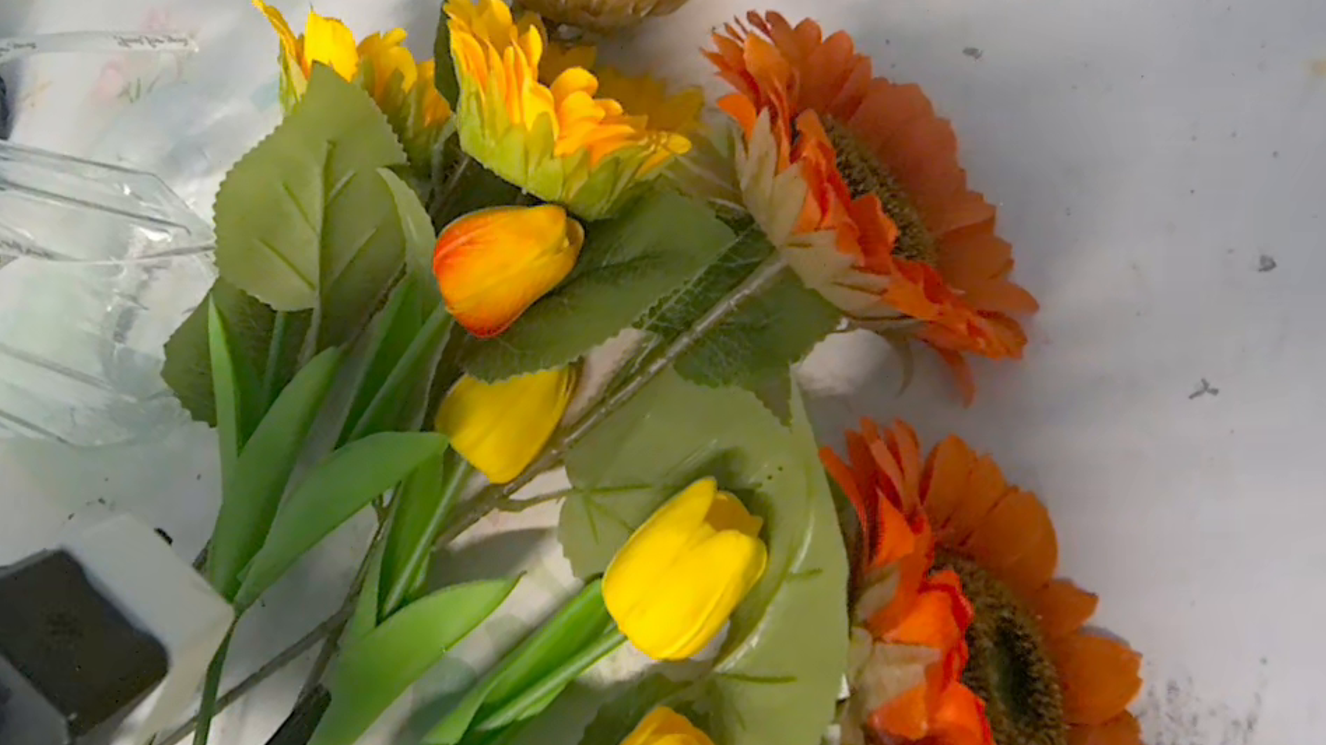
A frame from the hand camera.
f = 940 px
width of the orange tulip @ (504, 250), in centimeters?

Close to 3.0 cm.

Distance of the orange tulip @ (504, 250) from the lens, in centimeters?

Somewhere near 27.0 cm.

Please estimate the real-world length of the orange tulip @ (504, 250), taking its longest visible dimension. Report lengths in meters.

Approximately 0.042 m.

